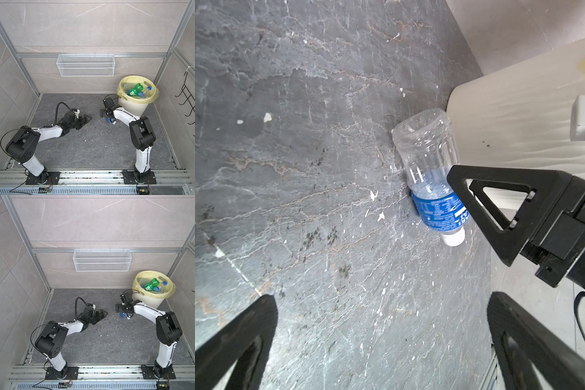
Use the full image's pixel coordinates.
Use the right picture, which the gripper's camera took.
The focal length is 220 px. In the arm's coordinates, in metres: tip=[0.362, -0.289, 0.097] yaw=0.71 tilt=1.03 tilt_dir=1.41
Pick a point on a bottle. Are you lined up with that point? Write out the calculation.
Bottle: pixel (426, 162)
Spot straight below the gripper: (283, 277)
Gap right in the image ≈ 0.131 m
Gap up in the image ≈ 0.090 m
Image right, in the arm's axes = (cos(yaw), sin(yaw)) = (cos(0.71), sin(0.71)) = (0.758, 0.652)
Image up, in the arm's axes = (-sin(yaw), cos(yaw)) = (-0.652, 0.758)
Move = gap right × image right + gap up × image up = 0.131 × (0.758, 0.652) + 0.090 × (-0.652, 0.758) = (0.041, 0.154) m
Target = tip + move = (0.362, -0.289) + (0.041, 0.154) = (0.403, -0.135) m
Length of the move = √(0.041² + 0.154²) = 0.159 m
Lined up (within 0.02 m)? 0.159 ≥ 0.02, so no
